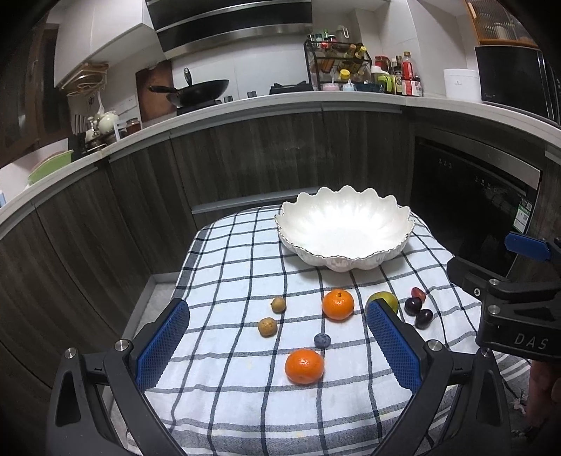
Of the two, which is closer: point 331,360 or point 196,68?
point 331,360

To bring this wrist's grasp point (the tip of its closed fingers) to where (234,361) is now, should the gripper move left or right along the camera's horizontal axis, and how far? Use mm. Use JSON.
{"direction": "left", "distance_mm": 57}

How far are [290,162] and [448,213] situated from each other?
2.110 ft

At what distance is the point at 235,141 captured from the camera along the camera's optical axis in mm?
740

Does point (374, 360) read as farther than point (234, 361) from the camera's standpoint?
No

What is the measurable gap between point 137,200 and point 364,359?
1.02 meters

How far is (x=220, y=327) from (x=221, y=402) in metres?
0.12

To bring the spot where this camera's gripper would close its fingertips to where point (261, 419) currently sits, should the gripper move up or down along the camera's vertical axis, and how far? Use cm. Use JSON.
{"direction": "down", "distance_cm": 16.8}

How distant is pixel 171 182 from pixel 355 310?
2.720 feet

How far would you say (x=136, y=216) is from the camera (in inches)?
34.27

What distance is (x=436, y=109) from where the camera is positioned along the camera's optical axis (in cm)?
50.6

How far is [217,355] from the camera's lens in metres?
0.26

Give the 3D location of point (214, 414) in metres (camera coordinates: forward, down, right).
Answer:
(0.184, 0.208, -0.074)

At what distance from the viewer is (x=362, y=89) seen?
741 mm

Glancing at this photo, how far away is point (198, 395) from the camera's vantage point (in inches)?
8.10

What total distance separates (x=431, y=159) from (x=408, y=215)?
0.48 meters

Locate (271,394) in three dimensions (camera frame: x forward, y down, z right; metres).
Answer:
(0.207, 0.185, -0.007)

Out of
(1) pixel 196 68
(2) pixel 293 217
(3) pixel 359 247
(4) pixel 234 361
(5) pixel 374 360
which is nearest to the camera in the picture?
(5) pixel 374 360

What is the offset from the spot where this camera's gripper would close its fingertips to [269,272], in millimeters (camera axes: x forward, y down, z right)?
(269, 29, -14)

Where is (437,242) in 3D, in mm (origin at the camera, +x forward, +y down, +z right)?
(382, 9, 354)

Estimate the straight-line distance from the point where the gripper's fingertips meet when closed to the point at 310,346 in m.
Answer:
0.17

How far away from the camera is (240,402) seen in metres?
0.20

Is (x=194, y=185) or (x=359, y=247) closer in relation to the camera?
(x=359, y=247)

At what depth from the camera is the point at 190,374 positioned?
23.2 centimetres

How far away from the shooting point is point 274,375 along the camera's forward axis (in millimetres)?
230

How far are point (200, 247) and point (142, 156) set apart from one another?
568mm

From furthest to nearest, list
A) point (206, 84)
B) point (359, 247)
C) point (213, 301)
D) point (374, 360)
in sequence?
point (206, 84), point (359, 247), point (213, 301), point (374, 360)
